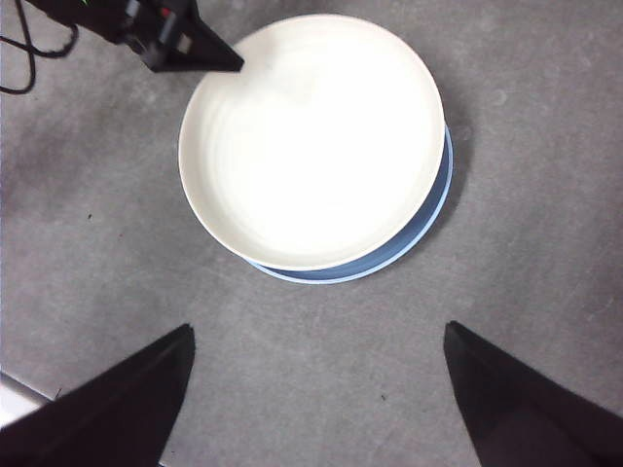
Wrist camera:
[request] Which one is closer to the lens, the desk near (526, 243) or the spot at pixel (74, 105), in this image?
[reply] the desk near (526, 243)
[request] Which is the more faraway one, the white plate near (312, 136) or the spot at pixel (18, 60)?
[reply] the spot at pixel (18, 60)
[request] Is the blue plate near (428, 209) more distant from the camera than 200 millimeters?
[reply] yes
[request] how about the spot at pixel (566, 289), is it farther than 400 millimeters from the camera
[reply] no
[request] Depth estimate for the spot at pixel (572, 70), please.
[reply] 365 millimeters
